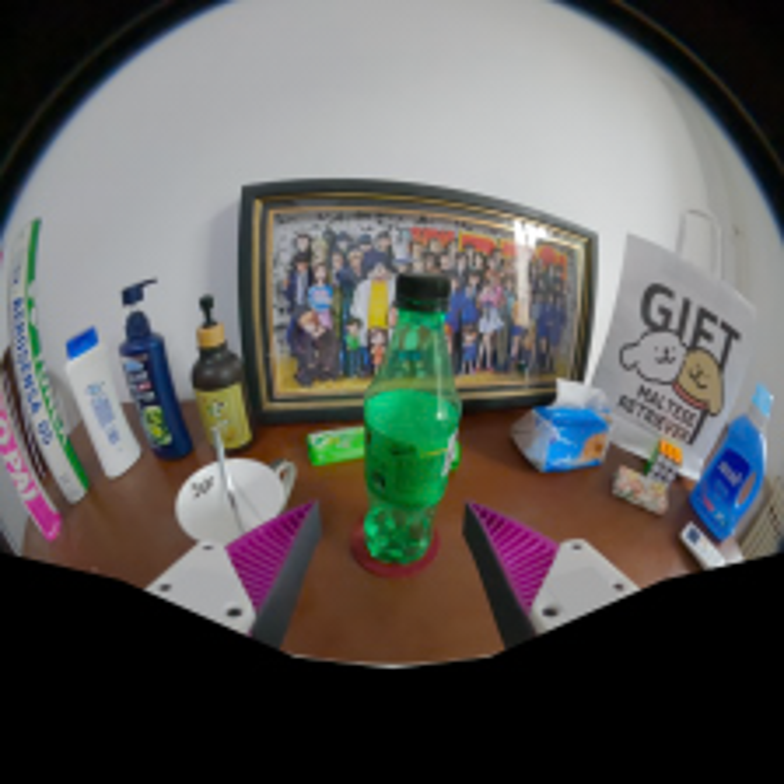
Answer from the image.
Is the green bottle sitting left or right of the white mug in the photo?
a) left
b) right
b

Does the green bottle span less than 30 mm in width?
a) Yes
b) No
b

